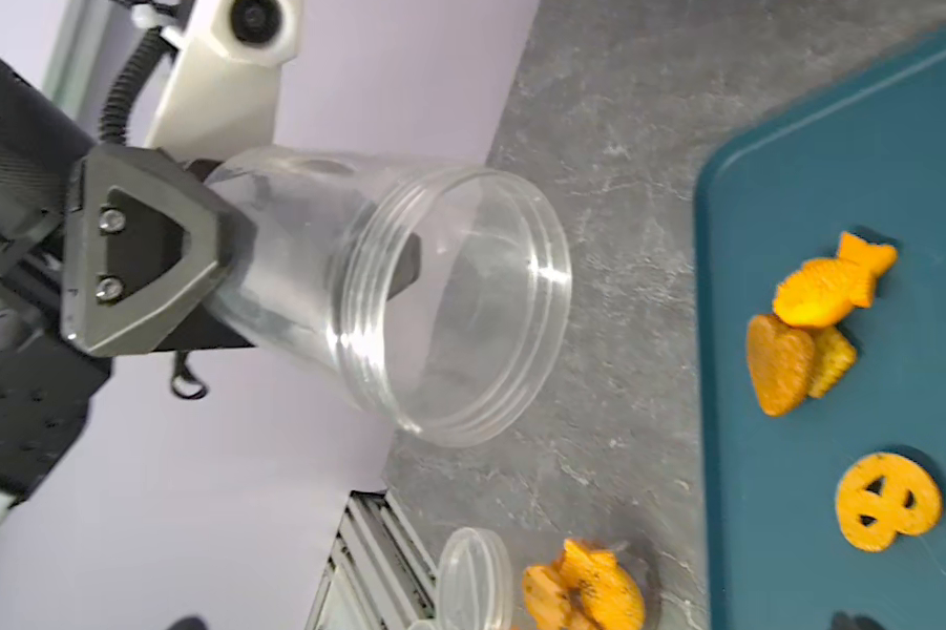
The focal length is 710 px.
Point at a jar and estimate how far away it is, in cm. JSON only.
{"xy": [535, 592], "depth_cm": 42.0}
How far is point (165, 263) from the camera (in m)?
0.22
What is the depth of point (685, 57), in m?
0.53
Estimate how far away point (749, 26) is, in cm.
48.7
